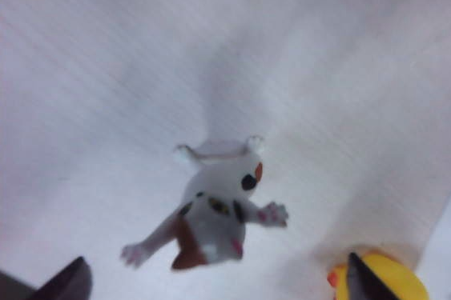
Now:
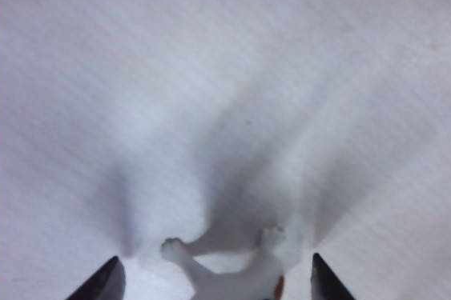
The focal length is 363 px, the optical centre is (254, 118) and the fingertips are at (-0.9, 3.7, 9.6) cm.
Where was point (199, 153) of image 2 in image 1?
[202, 76]
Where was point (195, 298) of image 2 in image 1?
[196, 176]
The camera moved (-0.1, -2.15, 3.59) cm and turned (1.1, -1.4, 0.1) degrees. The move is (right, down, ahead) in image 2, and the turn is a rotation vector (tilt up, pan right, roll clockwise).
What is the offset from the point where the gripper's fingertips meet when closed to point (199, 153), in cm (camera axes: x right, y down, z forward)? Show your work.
In image 1: (202, 76)
Lens distortion: small
With the camera's turn undone = (202, 76) rotated by (-1.1, 1.4, -0.1) degrees = (211, 83)
Shift in y = 83 - 153 = -70 px
Pixels from centre = 83 - 118 = -35 px
Depth = (focal length × move down - pixels from centre × move ahead) / shift = (363 × (-2.15) - (-35) × 3.59) / (-70) = (-780.45 - (-125.65)) / (-70) = -654.8 / (-70) = 9.4 cm
Right of the camera = (x - centre x) × depth / focal length = (199 - 254) × 9.4 / 363 = -1.4 cm
Down from the camera = (y - centre y) × depth / focal length = (153 - 118) × 9.4 / 363 = 0.9 cm
From the fingertips = (right, down, depth) - fingertips = (-1.4, 0.9, 9.4) - (-0.9, 3.7, 9.6) = (-0.5, -2.8, -0.2) cm
Between the fingers? no
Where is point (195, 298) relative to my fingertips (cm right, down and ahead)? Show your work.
In image 1: (196, 176)
Lens distortion: small
With the camera's turn undone = (196, 176) rotated by (-1.1, 1.4, -0.1) degrees = (205, 183)
Shift in y = 183 - 298 = -115 px
Pixels from centre = 183 - 118 = 65 px
Depth = (focal length × move down - pixels from centre × move ahead) / shift = (363 × (-2.15) - 65 × 3.59) / (-115) = (-780.45 - 233.35) / (-115) = -1013.8 / (-115) = 8.8 cm
Right of the camera = (x - centre x) × depth / focal length = (195 - 254) × 8.8 / 363 = -1.4 cm
Down from the camera = (y - centre y) × depth / focal length = (298 - 118) × 8.8 / 363 = 4.4 cm
From the fingertips = (right, down, depth) - fingertips = (-1.4, 4.4, 8.8) - (-0.9, 3.7, 9.6) = (-0.5, 0.7, -0.8) cm
Between the fingers? yes
